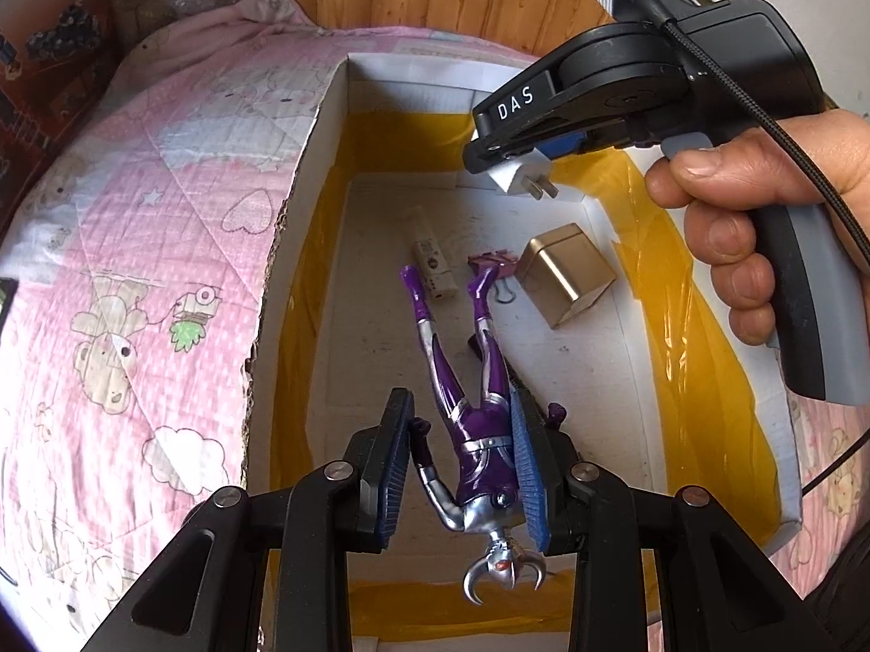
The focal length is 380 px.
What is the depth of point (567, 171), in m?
0.301
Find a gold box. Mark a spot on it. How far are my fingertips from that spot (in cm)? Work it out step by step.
Where the fingertips would meet: at (457, 400), depth ~ 13.1 cm
Gold box: at (562, 271), depth ~ 23.3 cm
Ahead = object depth - fingertip depth = 23.3 - 13.1 = 10.2 cm
Right of the fingertips ~ 6.7 cm
Down from the fingertips ~ -5.5 cm
Straight-line distance = sqrt(ahead**2 + right**2 + down**2) = sqrt(10.2**2 + 6.7**2 + (-5.5)**2) = 13.4 cm
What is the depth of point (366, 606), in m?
0.124
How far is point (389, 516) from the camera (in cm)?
7.3
